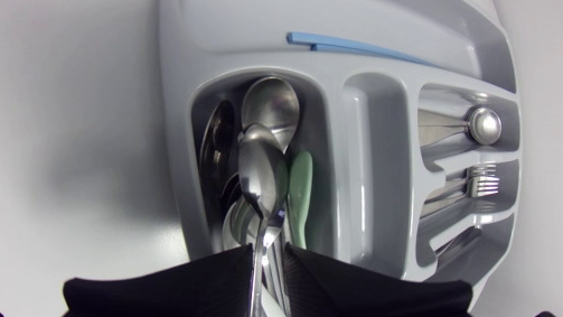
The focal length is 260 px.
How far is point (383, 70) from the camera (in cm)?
10.9
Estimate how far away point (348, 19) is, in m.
0.146
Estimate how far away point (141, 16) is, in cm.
10.3
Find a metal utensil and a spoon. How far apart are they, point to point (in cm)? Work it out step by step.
Metal utensil: at (271, 102), depth ≈ 10.4 cm
Spoon: at (263, 167), depth ≈ 10.4 cm
Gap in the image plane ≈ 2.8 cm
Depth gap = 10.4 - 10.4 = 0.0 cm
Total distance = √(gap in the image plane² + depth gap²) = √(2.8² + 0.0²) = 2.8 cm
